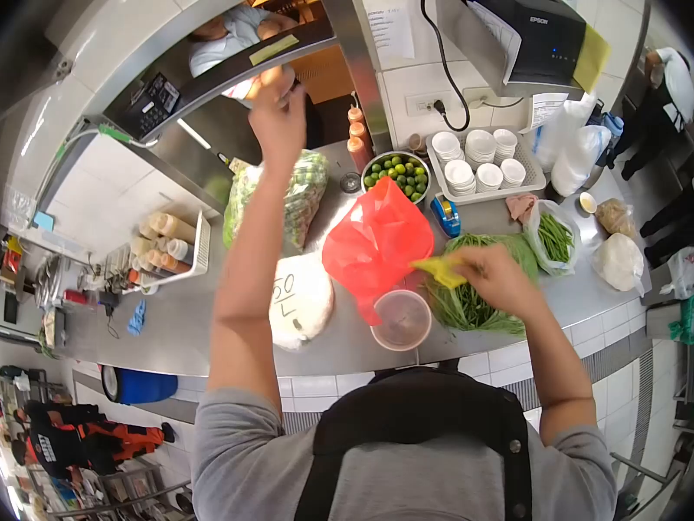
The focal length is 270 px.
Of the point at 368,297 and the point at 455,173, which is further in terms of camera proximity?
the point at 455,173

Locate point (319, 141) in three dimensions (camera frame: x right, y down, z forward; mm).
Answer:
(-164, -734, 1522)

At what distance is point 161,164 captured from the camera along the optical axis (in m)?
0.607

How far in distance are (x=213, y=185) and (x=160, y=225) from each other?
0.241 meters

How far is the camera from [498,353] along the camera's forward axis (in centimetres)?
129.6

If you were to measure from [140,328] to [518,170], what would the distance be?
5.041ft

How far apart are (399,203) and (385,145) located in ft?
0.953

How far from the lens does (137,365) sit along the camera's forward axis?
0.902m

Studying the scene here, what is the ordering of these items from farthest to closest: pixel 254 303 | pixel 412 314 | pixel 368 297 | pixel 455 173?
pixel 455 173 > pixel 412 314 > pixel 368 297 > pixel 254 303

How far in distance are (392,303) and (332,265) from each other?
162mm

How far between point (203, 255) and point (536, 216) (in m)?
1.000

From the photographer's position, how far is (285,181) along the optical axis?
35.0 centimetres

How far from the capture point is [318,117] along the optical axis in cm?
138.0

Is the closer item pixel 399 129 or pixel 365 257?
pixel 365 257

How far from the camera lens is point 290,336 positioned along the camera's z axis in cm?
69.2

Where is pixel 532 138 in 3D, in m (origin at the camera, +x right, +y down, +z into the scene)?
(0.563, -0.374, 0.600)

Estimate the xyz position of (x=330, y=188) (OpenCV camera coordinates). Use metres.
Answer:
(-0.051, -0.228, 0.823)

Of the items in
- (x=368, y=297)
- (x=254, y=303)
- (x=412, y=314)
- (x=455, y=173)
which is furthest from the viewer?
(x=455, y=173)

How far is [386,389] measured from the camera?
0.316 m

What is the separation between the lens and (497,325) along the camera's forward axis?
529 millimetres

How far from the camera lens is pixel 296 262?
76.5 cm

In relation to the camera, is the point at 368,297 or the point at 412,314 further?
the point at 412,314

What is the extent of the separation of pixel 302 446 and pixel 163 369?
1.075m
